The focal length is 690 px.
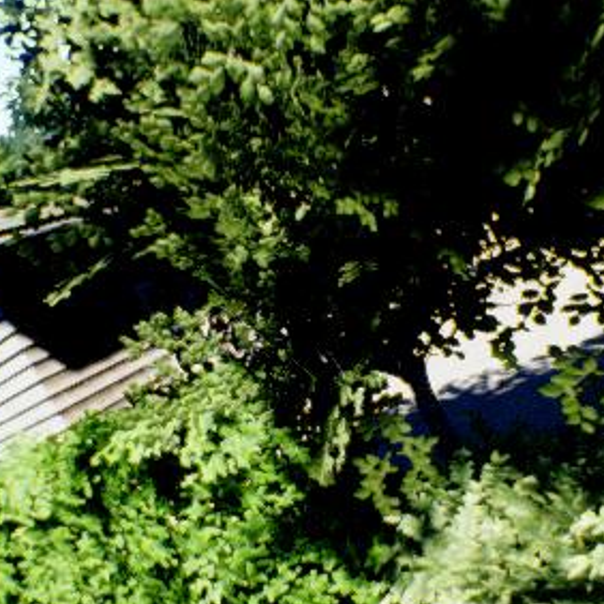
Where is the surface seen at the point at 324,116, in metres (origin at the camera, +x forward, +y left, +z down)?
(3.29, -0.11, -0.86)

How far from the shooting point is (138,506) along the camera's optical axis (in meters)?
5.29

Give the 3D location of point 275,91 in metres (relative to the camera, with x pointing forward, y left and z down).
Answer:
(2.90, 0.11, -0.86)

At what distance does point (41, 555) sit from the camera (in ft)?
22.1

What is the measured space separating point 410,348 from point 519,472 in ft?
3.49

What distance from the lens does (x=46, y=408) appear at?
29.0 feet

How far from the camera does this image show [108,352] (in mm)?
9580

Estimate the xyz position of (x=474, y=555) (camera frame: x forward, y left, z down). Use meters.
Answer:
(4.05, -1.05, 1.55)

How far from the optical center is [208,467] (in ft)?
14.5

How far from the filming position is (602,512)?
3185 millimetres

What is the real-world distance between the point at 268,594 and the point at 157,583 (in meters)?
1.17

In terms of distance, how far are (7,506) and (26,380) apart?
2.65 metres

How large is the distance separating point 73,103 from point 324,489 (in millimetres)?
3096

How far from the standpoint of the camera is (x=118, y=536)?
5909 millimetres

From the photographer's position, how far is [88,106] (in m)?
4.56

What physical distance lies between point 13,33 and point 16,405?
586 centimetres

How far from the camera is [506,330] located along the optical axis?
3285 millimetres

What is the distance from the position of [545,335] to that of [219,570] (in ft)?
23.9
